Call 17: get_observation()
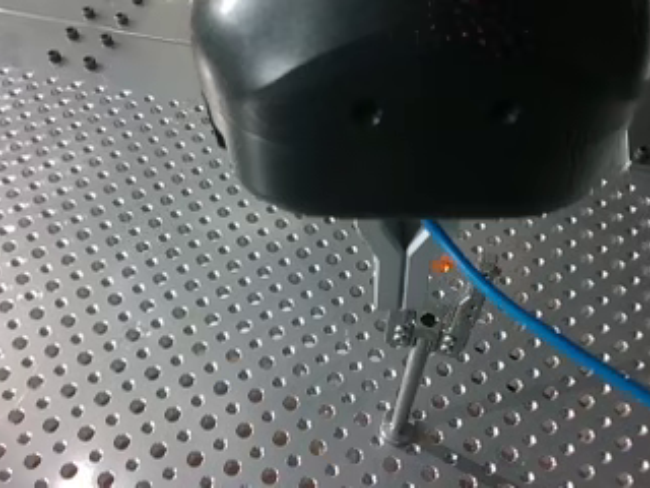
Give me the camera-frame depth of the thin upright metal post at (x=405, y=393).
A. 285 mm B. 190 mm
A
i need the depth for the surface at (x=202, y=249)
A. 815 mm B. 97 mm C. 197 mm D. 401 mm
D
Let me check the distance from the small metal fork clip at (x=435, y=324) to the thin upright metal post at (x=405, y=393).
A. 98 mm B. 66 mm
B
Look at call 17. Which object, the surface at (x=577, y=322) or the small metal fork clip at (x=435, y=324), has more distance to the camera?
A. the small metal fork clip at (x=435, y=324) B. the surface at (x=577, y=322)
B
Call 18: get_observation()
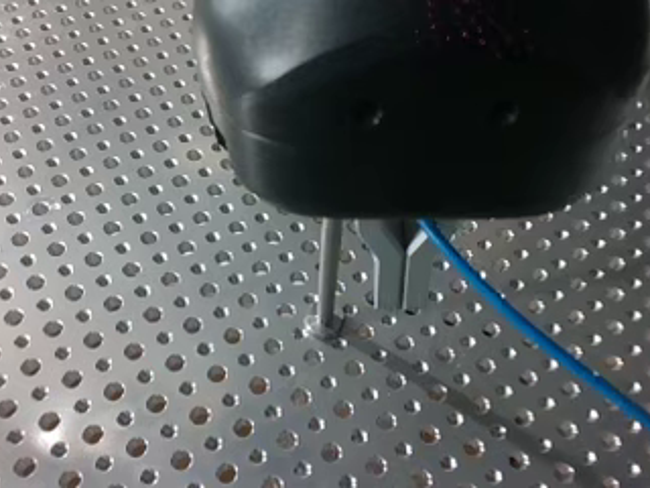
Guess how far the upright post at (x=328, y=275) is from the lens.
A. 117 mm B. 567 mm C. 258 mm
C
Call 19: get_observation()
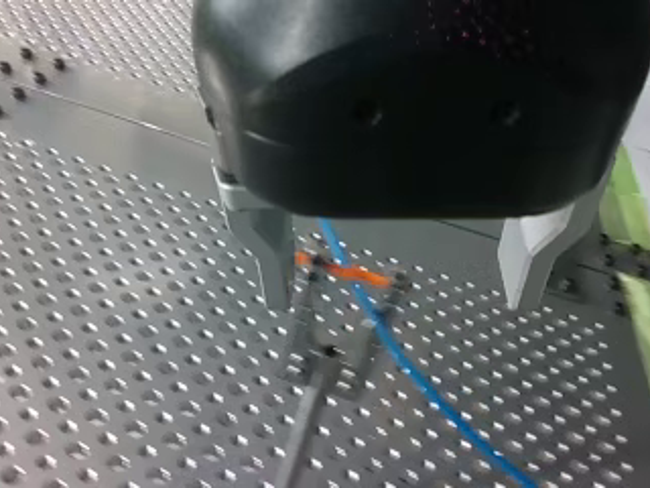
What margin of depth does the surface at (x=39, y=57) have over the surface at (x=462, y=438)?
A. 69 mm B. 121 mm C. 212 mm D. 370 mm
C
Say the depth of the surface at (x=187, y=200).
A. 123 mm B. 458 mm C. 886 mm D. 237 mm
B
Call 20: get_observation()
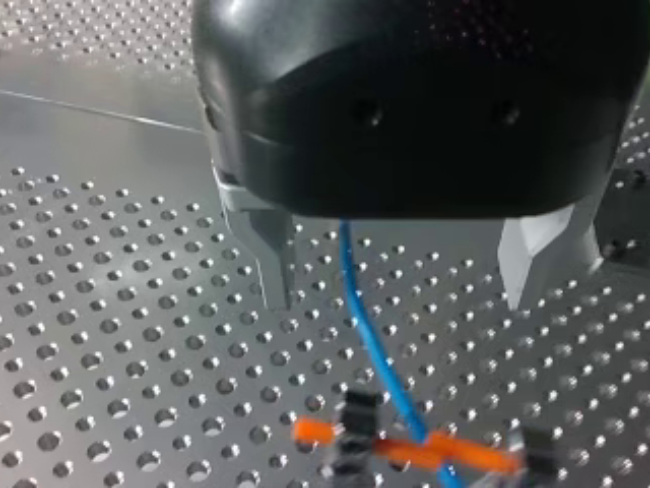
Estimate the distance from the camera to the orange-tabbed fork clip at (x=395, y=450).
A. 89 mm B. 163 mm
A
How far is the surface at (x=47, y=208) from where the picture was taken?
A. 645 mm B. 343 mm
B
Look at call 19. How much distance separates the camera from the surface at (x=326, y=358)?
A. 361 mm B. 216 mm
B
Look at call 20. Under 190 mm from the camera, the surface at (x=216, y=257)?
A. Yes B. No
B
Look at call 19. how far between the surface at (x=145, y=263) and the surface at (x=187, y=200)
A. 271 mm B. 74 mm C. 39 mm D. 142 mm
B
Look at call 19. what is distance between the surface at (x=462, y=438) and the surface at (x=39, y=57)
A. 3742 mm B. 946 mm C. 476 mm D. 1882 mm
C
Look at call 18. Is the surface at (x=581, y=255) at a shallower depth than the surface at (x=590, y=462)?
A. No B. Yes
A
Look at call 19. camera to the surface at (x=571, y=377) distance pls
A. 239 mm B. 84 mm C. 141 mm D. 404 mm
D
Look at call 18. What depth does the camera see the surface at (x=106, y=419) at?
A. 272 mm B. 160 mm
A
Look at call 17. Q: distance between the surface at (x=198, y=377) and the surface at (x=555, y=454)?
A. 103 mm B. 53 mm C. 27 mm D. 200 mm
D
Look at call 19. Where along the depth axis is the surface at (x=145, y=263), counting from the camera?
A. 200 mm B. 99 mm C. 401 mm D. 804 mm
C
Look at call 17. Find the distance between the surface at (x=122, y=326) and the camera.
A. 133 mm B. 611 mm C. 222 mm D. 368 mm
D
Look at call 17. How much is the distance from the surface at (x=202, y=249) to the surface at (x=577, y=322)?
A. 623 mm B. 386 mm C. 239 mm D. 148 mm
C
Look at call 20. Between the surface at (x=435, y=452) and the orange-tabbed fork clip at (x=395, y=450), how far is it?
6 mm
